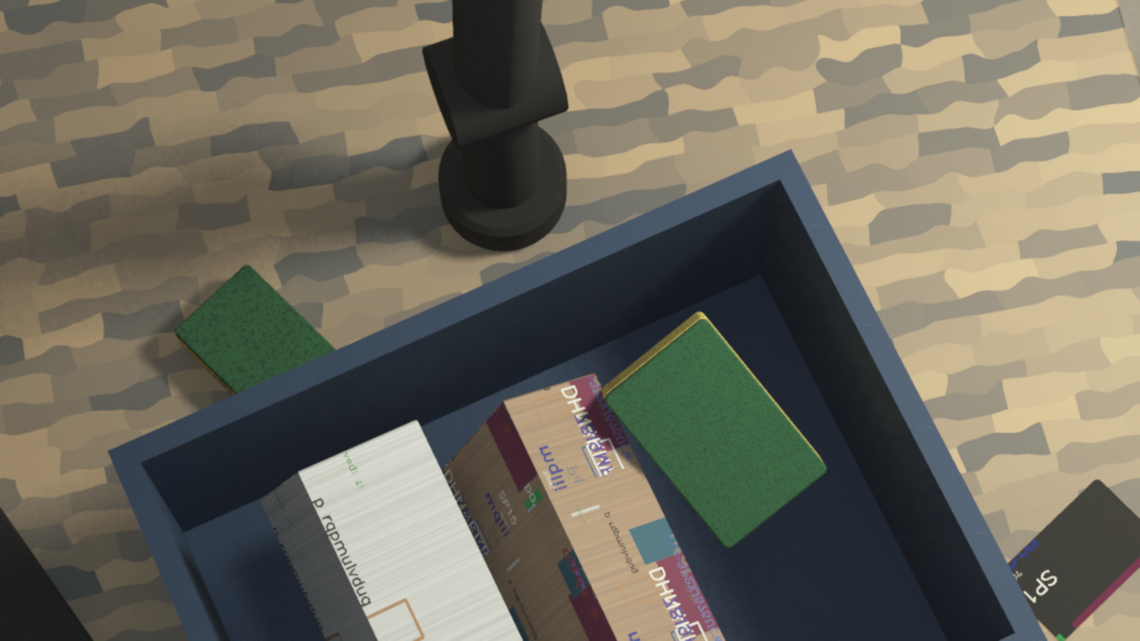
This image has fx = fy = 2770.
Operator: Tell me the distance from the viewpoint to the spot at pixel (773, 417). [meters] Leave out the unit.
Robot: 1.47
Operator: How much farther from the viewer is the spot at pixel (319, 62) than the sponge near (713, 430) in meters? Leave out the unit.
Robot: 0.23
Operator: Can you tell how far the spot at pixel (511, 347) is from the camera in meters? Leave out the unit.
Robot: 1.56
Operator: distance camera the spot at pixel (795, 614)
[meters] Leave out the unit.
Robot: 1.59
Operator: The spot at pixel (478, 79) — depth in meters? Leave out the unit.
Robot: 1.43
